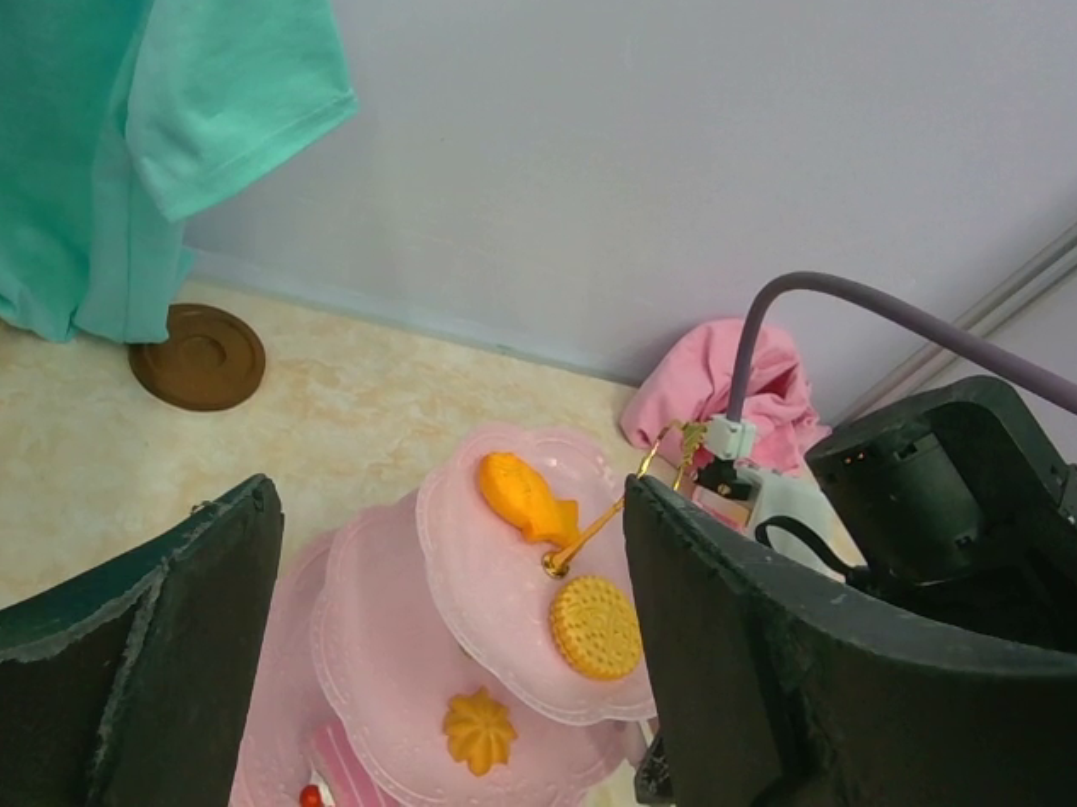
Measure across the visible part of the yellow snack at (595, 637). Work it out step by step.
Physical span ~ 4.6 cm
Opposite edges: (595, 578), (595, 678)
Span in the image = 678 - 578 = 100 px
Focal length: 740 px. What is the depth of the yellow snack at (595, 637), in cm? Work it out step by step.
Distance = focal length * physical span / span in the image = 740 * 4.6 / 100 = 34.0 cm
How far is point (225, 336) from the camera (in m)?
0.634
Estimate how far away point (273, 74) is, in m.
0.373
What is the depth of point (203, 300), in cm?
66.7
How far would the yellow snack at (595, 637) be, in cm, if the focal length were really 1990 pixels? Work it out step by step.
Distance = focal length * physical span / span in the image = 1990 * 4.6 / 100 = 91.5 cm
